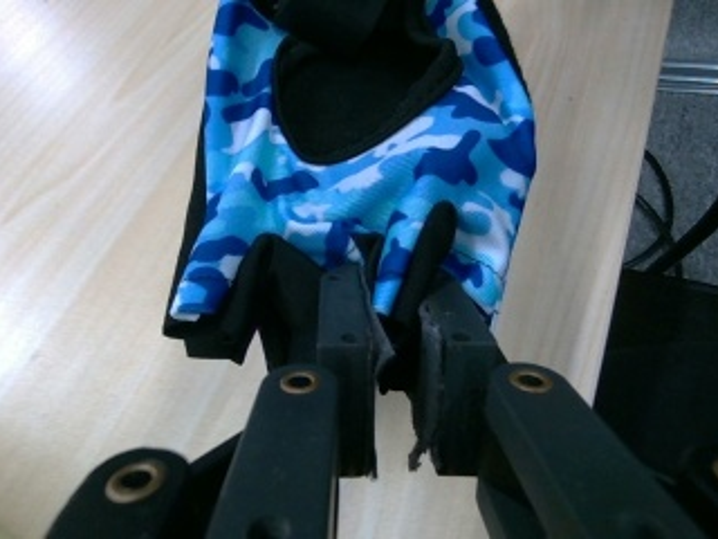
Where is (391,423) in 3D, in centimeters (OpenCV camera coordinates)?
(1.0, 4.6, 14.6)

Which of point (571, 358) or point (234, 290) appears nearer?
point (234, 290)

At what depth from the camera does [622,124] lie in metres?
0.187

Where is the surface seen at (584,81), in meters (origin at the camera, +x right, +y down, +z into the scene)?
(0.093, -0.077, 0.202)

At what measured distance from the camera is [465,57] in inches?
3.99

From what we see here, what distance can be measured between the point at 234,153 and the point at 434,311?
0.053 m

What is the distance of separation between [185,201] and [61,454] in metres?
0.109

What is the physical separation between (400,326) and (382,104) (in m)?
0.048

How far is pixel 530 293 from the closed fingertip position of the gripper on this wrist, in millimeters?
68

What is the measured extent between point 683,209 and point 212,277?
3.488 feet

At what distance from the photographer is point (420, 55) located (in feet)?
0.340

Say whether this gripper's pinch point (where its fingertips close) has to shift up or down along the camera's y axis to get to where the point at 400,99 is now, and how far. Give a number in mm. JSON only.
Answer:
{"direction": "up", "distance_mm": 43}

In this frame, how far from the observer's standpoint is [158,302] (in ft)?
0.614

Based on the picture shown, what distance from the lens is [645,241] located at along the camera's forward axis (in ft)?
2.918

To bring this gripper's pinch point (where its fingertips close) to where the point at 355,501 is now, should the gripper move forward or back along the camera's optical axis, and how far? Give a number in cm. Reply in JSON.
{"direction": "forward", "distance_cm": 2.4}

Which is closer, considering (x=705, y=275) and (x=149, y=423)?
(x=149, y=423)

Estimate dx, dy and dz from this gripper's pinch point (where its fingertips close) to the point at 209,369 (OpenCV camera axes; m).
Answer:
(-0.058, 0.027, 0.054)

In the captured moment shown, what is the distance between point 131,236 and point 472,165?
16.5 centimetres

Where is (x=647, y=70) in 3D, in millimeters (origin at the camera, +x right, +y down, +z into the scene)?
(116, -80, 198)

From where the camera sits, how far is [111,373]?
17.4 cm

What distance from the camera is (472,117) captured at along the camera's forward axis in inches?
3.84

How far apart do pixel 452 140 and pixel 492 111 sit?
1.2 cm

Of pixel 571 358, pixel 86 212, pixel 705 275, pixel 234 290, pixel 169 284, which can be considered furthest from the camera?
pixel 705 275

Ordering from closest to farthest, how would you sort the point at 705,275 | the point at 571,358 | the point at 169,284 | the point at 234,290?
the point at 234,290 < the point at 571,358 < the point at 169,284 < the point at 705,275

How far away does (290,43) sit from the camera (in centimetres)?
10.7

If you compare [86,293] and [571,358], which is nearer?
[571,358]

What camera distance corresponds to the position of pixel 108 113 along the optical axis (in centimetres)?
25.9
